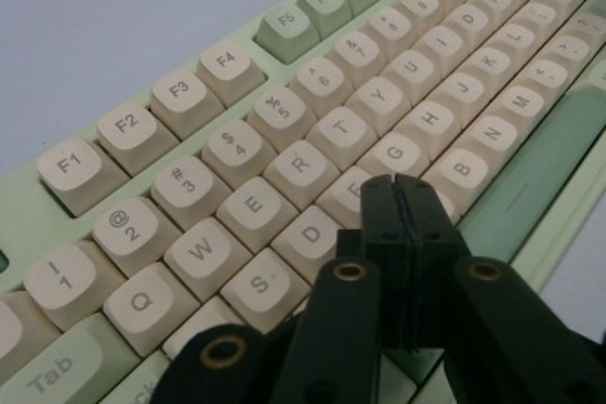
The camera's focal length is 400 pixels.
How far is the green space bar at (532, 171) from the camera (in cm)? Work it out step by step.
Real size ≈ 1.7 cm
Edge pixels: (513, 157), (557, 190)
Apparent size = sqrt((557 - 513)^2 + (190 - 157)^2) = 55 px
Depth = focal length * real size / apparent size = 400 * 1.7 / 55 = 12.4 cm
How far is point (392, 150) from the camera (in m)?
0.126
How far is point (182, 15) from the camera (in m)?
0.203
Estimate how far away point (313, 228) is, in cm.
11.2
